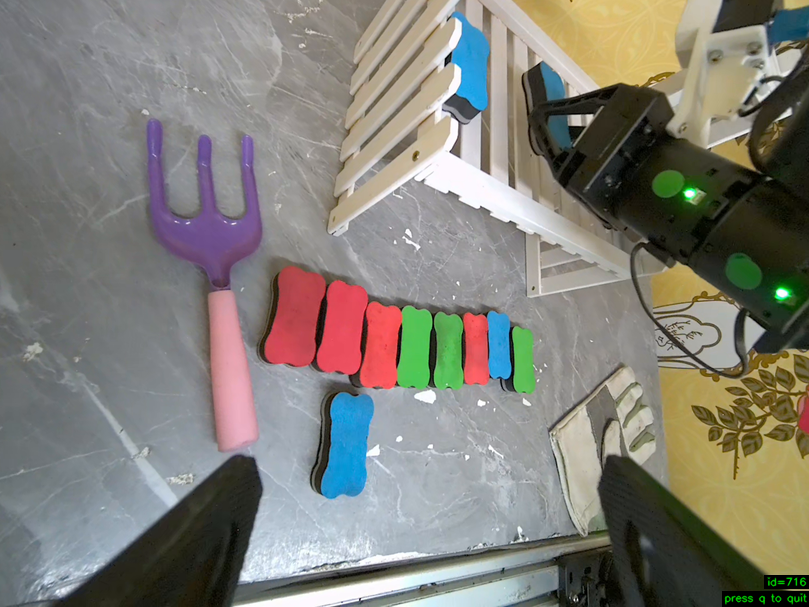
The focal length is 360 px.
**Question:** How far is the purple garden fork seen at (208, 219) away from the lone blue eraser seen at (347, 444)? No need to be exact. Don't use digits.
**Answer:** eight inches

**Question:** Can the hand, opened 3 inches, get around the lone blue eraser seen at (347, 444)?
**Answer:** yes

